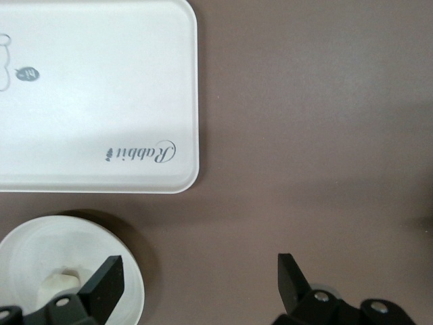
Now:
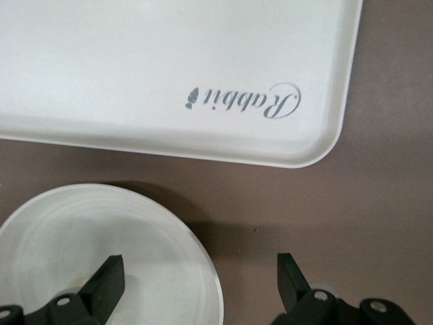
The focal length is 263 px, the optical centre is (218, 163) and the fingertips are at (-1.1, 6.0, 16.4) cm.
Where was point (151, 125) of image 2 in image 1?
[86, 174]
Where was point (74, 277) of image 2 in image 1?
[51, 275]
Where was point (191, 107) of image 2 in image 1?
[109, 160]
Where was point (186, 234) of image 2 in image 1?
[118, 241]
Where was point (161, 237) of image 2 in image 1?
[103, 243]
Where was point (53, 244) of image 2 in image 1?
[34, 255]
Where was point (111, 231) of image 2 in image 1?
[71, 242]
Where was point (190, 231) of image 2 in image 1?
[118, 239]
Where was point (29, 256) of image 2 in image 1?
[19, 264]
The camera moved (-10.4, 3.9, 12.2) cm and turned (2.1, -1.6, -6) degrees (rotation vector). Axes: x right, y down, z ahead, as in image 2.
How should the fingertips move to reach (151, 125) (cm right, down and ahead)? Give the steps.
Same point in image 1: (86, 174)
Lens distortion: small
With the camera's turn undone = (86, 174) rotated by (-2.1, 1.6, 6) degrees = (94, 170)
Parallax in x = 94 - 151 = -57 px
Pixels from centre = 94 - 218 = -124 px
Depth = (focal length · move right - pixels from centre · move ahead) / parallax = (263 · (-10.4) - (-124) · 12.2) / (-57) = (-2735.2 - (-1512.8)) / (-57) = -1222.4 / (-57) = 21.4 cm
Right of the camera = (x - centre x) · depth / focal length = (151 - 218) · 21.4 / 263 = -5.5 cm
Down from the camera = (y - centre y) · depth / focal length = (125 - 163) · 21.4 / 263 = -3.1 cm
From the fingertips = (right, down, depth) - fingertips = (-5.5, -3.1, 21.4) - (-1.1, 6.0, 16.4) = (-4.4, -9.1, 5.0) cm
Is that point where the fingertips would close? no
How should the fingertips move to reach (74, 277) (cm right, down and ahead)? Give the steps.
Same point in image 1: (51, 275)
Lens distortion: small, but the parallax is too slight for a reliable depth
Depth ≈ 22.9 cm
Right of the camera ≈ -12.7 cm
Down from the camera ≈ 10.0 cm
From the fingertips = (right, down, depth) - fingertips = (-12.7, 10.0, 22.9) - (-1.1, 6.0, 16.4) = (-11.6, 4.0, 6.5) cm
Is that point where the fingertips would close? no
